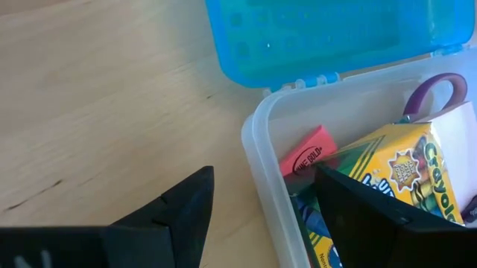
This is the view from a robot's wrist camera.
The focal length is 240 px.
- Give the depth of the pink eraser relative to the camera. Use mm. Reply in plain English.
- The image puts the pink eraser at a depth of 141 mm.
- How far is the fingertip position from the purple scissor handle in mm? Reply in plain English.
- The straight-line distance between the gripper tips and the purple scissor handle is 192 mm.
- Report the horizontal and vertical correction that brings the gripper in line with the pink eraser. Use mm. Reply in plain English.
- The sideways and vertical offset from the gripper's axis to the pink eraser is 34 mm right and 2 mm up.
